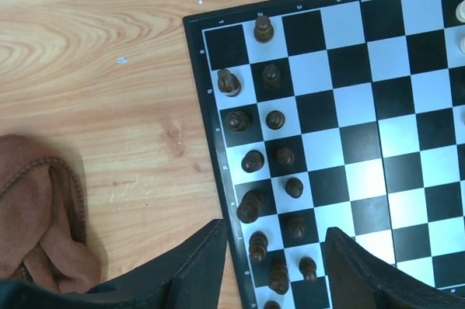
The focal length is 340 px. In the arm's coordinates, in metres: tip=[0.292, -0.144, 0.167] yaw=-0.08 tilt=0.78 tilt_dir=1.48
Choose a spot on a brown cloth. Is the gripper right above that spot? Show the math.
Brown cloth: pixel (15, 238)
Where the gripper would land: (275, 195)
Gap right in the image ≈ -0.205 m
Gap up in the image ≈ -0.034 m
Image right, in the arm's axes = (cos(yaw), sin(yaw)) = (cos(-0.08), sin(-0.08)) = (0.997, -0.080)
Image up, in the arm's axes = (-sin(yaw), cos(yaw)) = (0.080, 0.997)
Move = gap right × image right + gap up × image up = -0.205 × (0.997, -0.080) + (-0.034) × (0.080, 0.997) = (-0.207, -0.017) m
New position = tip + move = (0.292, -0.144) + (-0.207, -0.017) = (0.085, -0.161) m
Distance to move = √((-0.207)² + (-0.017)²) = 0.208 m
Lined up (within 0.02 m)? 0.208 ≥ 0.02, so no
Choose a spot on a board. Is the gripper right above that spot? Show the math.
Board: pixel (372, 98)
Where the gripper would land: (275, 195)
Gap right in the image ≈ 0.079 m
Gap up in the image ≈ 0.082 m
Image right, in the arm's axes = (cos(yaw), sin(yaw)) = (cos(-0.08), sin(-0.08)) = (0.997, -0.080)
Image up, in the arm's axes = (-sin(yaw), cos(yaw)) = (0.080, 0.997)
Move = gap right × image right + gap up × image up = 0.079 × (0.997, -0.080) + 0.082 × (0.080, 0.997) = (0.085, 0.075) m
New position = tip + move = (0.292, -0.144) + (0.085, 0.075) = (0.377, -0.069) m
Distance to move = √(0.085² + 0.075²) = 0.113 m
Lined up (within 0.02 m)? 0.113 ≥ 0.02, so no
